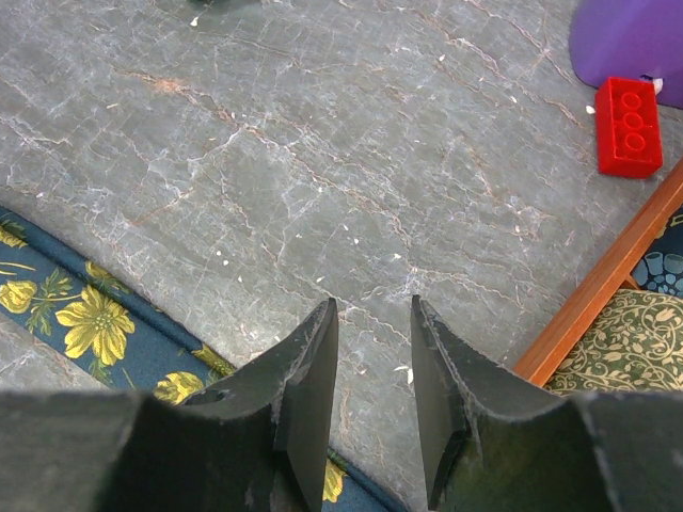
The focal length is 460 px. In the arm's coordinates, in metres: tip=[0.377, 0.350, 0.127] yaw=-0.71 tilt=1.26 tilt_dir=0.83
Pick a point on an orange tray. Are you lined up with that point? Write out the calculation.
Orange tray: at (622, 267)
Going straight down, the gripper lands at: (357, 362)
Error right in the picture ≈ 0.131 m
Error up in the picture ≈ 0.041 m
Picture right, in the arm's axes = (cos(yaw), sin(yaw)) = (cos(-0.71), sin(-0.71)) = (0.758, -0.652)
Picture up, in the arm's axes = (-sin(yaw), cos(yaw)) = (0.652, 0.758)
Move = error right * picture right + error up * picture up = 0.131 * (0.758, -0.652) + 0.041 * (0.652, 0.758) = (0.126, -0.054) m
Target = tip + move = (0.377, 0.350) + (0.126, -0.054) = (0.503, 0.296) m
Distance to move = sqrt(0.126^2 + (-0.054)^2) = 0.137 m
Lined up (within 0.02 m)? 0.137 >= 0.02, so no
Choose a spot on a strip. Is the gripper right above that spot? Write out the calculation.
Strip: at (46, 288)
Going straight down, the gripper lands at: (357, 362)
Error right in the picture ≈ -0.165 m
Error up in the picture ≈ 0.034 m
Picture right, in the arm's axes = (cos(yaw), sin(yaw)) = (cos(-0.71), sin(-0.71)) = (0.758, -0.652)
Picture up, in the arm's axes = (-sin(yaw), cos(yaw)) = (0.652, 0.758)
Move = error right * picture right + error up * picture up = -0.165 * (0.758, -0.652) + 0.034 * (0.652, 0.758) = (-0.103, 0.133) m
Target = tip + move = (0.377, 0.350) + (-0.103, 0.133) = (0.274, 0.483) m
Distance to move = sqrt((-0.103)^2 + 0.133^2) = 0.168 m
Lined up (within 0.02 m)? 0.168 >= 0.02, so no
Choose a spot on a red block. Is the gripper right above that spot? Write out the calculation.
Red block: at (628, 126)
Going straight down, the gripper lands at: (357, 362)
Error right in the picture ≈ 0.169 m
Error up in the picture ≈ 0.145 m
Picture right, in the arm's axes = (cos(yaw), sin(yaw)) = (cos(-0.71), sin(-0.71)) = (0.758, -0.652)
Picture up, in the arm's axes = (-sin(yaw), cos(yaw)) = (0.652, 0.758)
Move = error right * picture right + error up * picture up = 0.169 * (0.758, -0.652) + 0.145 * (0.652, 0.758) = (0.223, 0.000) m
Target = tip + move = (0.377, 0.350) + (0.223, 0.000) = (0.600, 0.350) m
Distance to move = sqrt(0.223^2 + 0.000^2) = 0.223 m
Lined up (within 0.02 m)? 0.223 >= 0.02, so no
